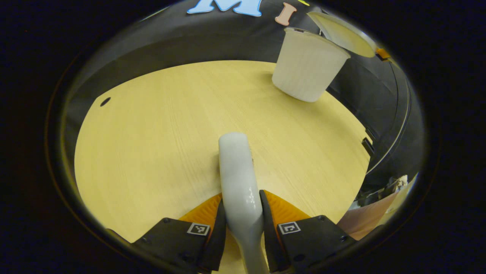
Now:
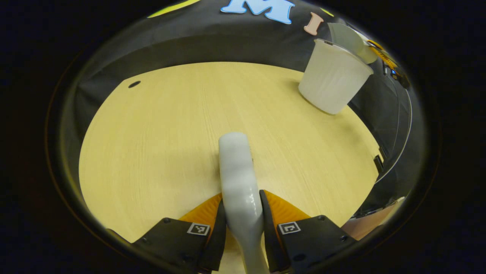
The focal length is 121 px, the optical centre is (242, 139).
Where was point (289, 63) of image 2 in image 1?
[260, 55]
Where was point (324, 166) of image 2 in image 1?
[309, 158]
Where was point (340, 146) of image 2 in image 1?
[324, 135]
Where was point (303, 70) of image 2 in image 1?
[275, 61]
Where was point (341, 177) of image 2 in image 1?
[330, 166]
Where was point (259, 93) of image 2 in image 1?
[230, 91]
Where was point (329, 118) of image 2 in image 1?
[308, 106]
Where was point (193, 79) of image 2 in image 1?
[162, 86]
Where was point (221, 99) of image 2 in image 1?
[191, 103]
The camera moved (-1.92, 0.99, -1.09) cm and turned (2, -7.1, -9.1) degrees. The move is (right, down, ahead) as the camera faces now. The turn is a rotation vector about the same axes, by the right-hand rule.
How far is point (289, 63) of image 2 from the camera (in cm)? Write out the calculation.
Same point in image 1: (260, 55)
Lens distortion: too large to triangulate
Estimated depth ≈ 49.8 cm
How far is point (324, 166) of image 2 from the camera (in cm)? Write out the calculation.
Same point in image 1: (309, 158)
Lens distortion: too large to triangulate
Estimated depth ≈ 20.1 cm
